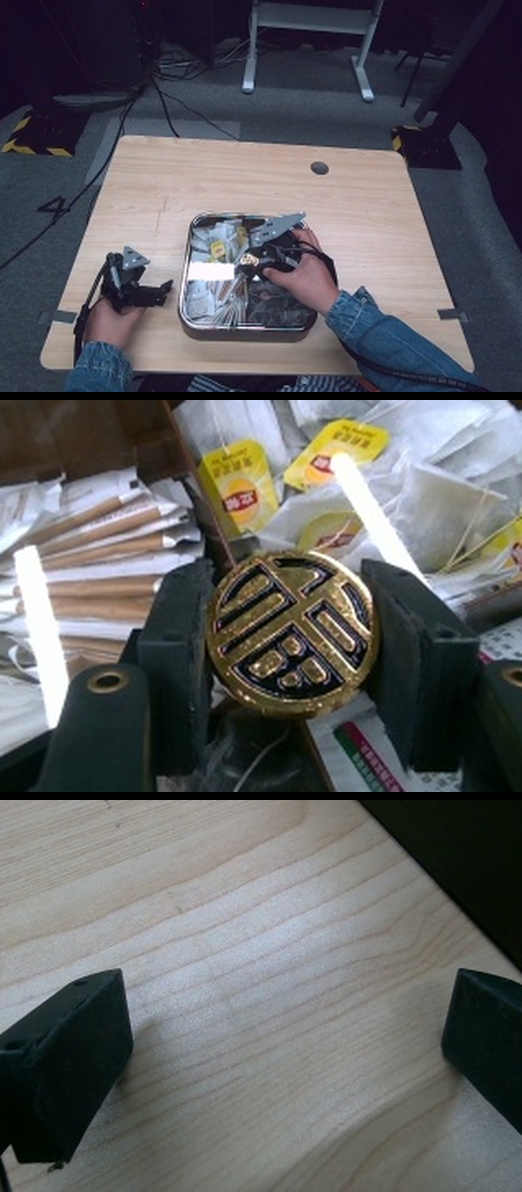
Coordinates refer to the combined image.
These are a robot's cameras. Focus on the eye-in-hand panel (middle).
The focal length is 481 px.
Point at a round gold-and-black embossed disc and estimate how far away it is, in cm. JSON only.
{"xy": [291, 631], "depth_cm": 8.5}
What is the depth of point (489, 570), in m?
0.129
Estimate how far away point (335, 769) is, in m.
0.138
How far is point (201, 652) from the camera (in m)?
0.080
